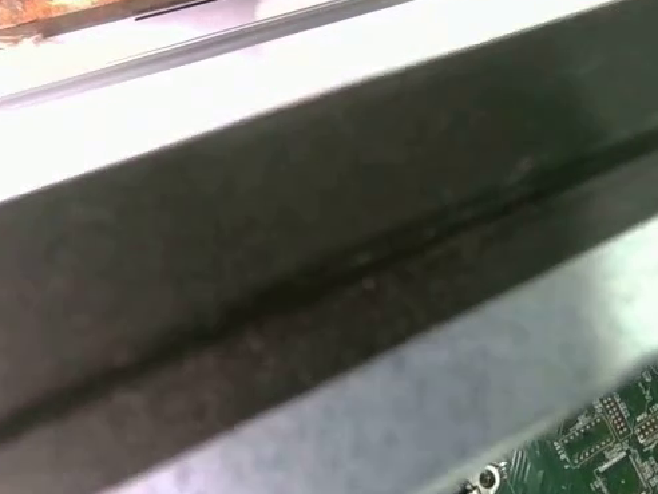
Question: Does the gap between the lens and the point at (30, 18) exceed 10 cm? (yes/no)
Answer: Yes

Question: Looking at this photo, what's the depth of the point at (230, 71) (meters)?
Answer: About 0.212 m.

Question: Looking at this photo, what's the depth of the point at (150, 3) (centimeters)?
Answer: Estimated at 21.1 cm.

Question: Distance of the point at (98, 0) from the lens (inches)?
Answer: Somewhere near 8.0 in.

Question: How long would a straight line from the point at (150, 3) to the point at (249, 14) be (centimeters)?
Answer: Close to 3.8 cm.

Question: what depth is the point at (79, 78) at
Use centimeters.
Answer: Around 20.2 cm.

